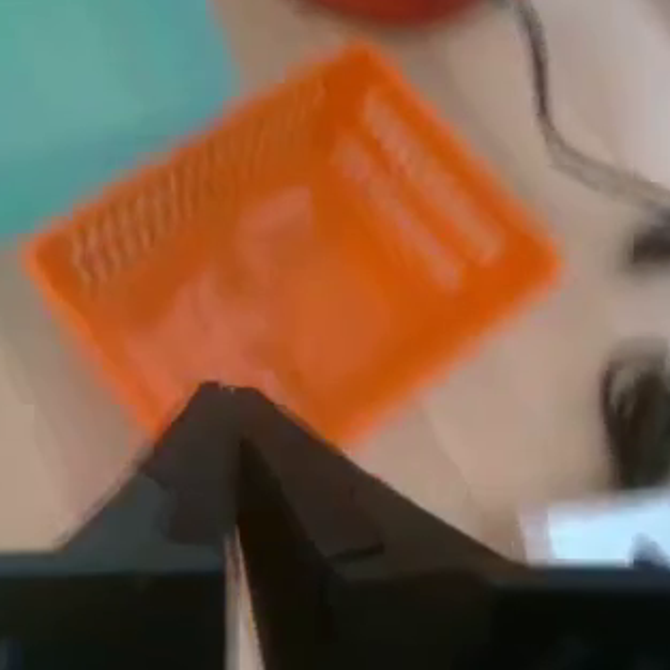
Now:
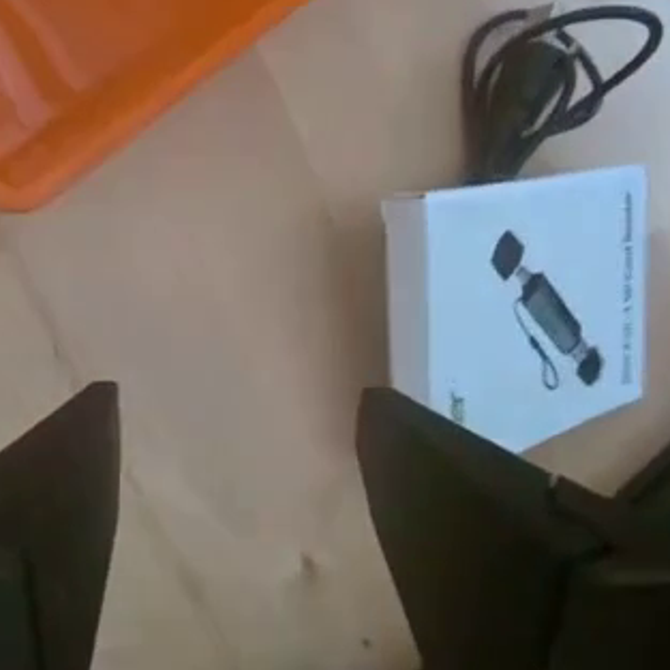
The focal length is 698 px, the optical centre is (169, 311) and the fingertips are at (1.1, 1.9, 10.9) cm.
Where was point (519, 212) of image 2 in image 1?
[655, 523]
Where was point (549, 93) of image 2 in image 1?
out of view
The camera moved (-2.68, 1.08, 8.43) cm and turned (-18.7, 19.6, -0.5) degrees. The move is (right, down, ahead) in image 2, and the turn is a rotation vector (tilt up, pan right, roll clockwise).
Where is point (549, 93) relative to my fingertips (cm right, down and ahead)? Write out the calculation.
In image 1: out of view, so can't triangulate
Estimated depth ≈ 23.5 cm
Right of the camera = (x − centre x) × depth ÷ focal length = (549 − 169) × 23.5 ÷ 698 = 12.8 cm
Down from the camera = (y − centre y) × depth ÷ focal length = (93 − 311) × 23.5 ÷ 698 = -7.3 cm
Offset = (right, down, depth) − fingertips = (12.8, -7.3, 23.5) − (1.1, 1.9, 10.9) = (11.7, -9.2, 12.6) cm
Between the fingers? no
